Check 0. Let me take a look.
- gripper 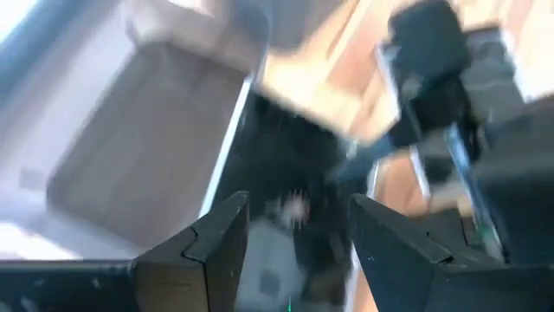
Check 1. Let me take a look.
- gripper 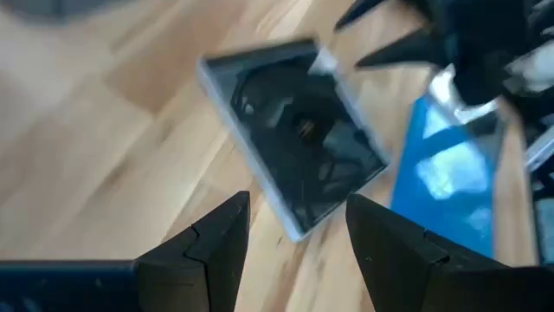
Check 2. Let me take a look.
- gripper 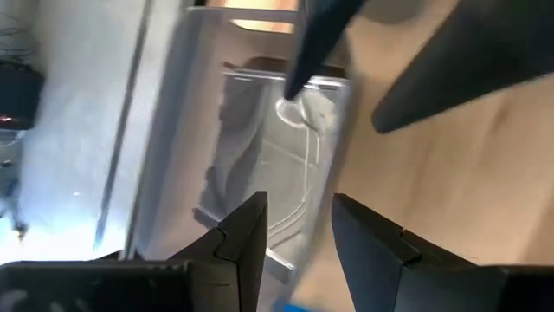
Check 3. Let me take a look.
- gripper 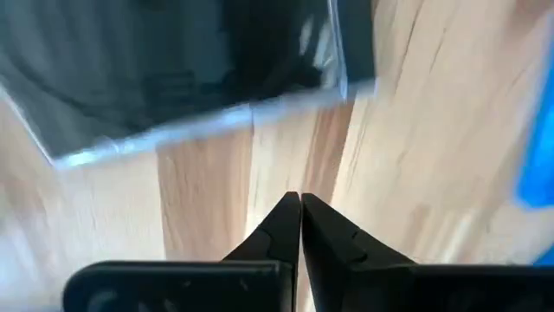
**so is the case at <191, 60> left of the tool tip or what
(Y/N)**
Y

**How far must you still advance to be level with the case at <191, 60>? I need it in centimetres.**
1.9

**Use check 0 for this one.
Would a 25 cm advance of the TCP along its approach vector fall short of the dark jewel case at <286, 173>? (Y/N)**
N

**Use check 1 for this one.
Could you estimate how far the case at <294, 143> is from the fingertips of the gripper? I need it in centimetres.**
12.1

